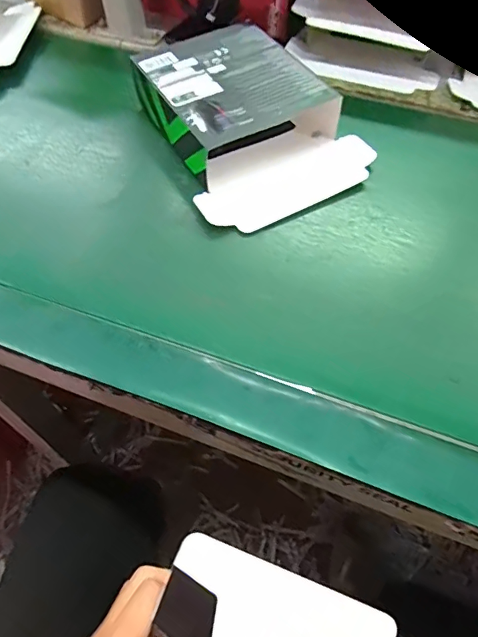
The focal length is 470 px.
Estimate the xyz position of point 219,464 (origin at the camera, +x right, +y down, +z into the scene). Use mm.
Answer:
(-47, 349, 1113)

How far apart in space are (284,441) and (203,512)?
0.805 m

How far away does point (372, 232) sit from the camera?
457mm

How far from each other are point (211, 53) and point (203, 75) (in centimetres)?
4.2

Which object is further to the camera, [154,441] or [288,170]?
[154,441]

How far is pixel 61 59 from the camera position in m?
0.664

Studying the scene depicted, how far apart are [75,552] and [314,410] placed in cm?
37.9

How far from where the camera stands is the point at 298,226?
461 mm

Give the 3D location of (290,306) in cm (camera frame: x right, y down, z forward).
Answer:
(4.7, -1.1, 41.9)

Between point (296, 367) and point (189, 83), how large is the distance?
0.325 m

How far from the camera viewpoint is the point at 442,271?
431mm

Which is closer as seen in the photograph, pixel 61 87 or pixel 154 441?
pixel 61 87

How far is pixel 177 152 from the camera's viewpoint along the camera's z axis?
52.0 centimetres

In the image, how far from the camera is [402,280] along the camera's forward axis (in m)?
0.426

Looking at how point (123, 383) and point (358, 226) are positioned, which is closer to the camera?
point (123, 383)

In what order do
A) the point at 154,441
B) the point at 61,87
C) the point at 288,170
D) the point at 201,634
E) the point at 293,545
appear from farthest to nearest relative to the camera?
the point at 154,441, the point at 293,545, the point at 61,87, the point at 288,170, the point at 201,634

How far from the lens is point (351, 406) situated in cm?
35.7

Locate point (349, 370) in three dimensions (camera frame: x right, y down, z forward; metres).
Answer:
(0.095, 0.045, 0.399)

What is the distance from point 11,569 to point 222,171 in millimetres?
490

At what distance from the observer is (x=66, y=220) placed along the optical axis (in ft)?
1.624

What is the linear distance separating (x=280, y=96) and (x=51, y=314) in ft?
1.031

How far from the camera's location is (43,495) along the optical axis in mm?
545

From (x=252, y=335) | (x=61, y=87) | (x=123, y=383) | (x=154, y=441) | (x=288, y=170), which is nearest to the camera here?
(x=123, y=383)
